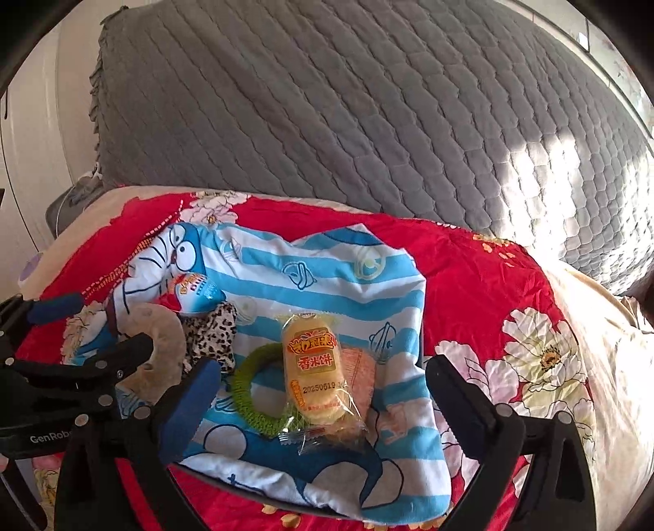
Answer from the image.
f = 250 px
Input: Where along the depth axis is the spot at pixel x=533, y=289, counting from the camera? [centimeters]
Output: 25.9 centimeters
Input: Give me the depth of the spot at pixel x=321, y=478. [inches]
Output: 5.4 inches
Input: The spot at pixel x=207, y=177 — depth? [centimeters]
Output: 44.7 centimeters
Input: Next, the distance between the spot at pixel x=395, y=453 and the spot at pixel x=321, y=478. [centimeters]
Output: 5.8 centimeters
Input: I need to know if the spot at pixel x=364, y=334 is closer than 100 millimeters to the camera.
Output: No
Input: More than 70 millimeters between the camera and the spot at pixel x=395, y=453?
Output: Yes
